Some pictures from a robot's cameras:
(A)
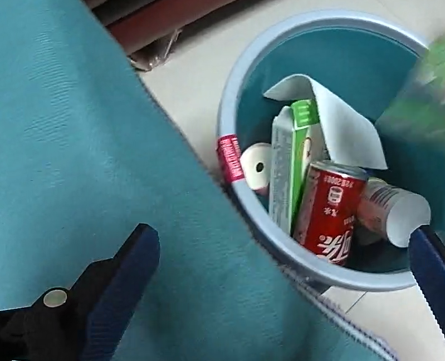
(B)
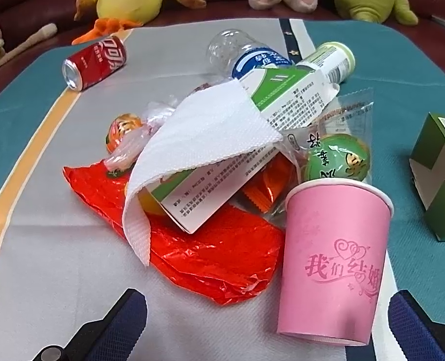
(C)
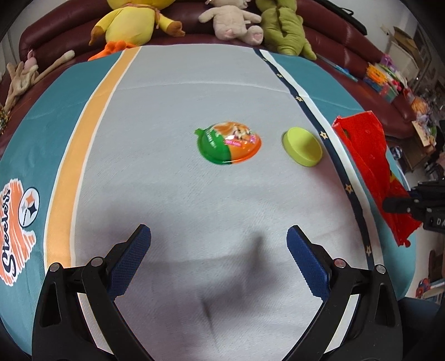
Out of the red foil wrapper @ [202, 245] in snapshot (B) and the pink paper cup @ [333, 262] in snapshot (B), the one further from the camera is the red foil wrapper.
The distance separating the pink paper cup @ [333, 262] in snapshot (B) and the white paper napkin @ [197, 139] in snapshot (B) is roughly 10.2 cm.
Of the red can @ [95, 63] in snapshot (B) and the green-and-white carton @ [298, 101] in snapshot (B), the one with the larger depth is the red can.
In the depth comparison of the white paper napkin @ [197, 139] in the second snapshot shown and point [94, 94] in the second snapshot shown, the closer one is the white paper napkin @ [197, 139] in the second snapshot shown.
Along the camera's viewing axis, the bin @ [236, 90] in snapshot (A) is 23.0 cm out.
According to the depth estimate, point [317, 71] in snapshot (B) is 21.0 cm from the camera.
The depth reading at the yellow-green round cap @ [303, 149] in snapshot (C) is 18.3 cm.
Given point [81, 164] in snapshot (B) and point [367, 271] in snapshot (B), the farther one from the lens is point [81, 164] in snapshot (B).
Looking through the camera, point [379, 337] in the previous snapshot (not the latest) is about 15.6 cm away.
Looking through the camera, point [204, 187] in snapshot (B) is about 18.5 cm away.
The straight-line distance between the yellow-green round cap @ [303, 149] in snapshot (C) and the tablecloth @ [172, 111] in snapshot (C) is 16.8 cm.
